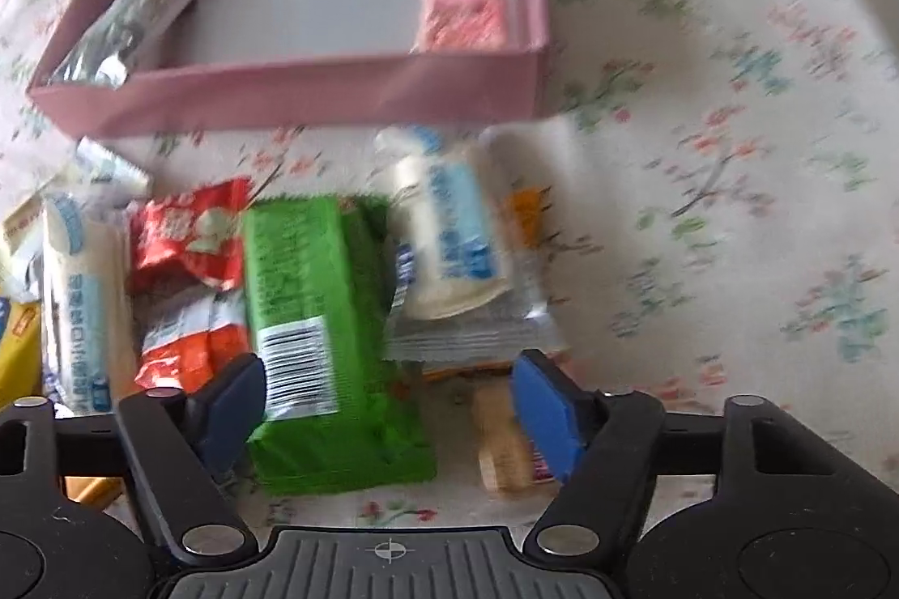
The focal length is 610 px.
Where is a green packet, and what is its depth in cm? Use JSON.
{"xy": [334, 431], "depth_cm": 16.6}
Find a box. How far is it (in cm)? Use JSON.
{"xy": [303, 33], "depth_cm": 30.5}
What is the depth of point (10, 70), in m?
0.34
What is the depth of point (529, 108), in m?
0.25
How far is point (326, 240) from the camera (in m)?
0.20
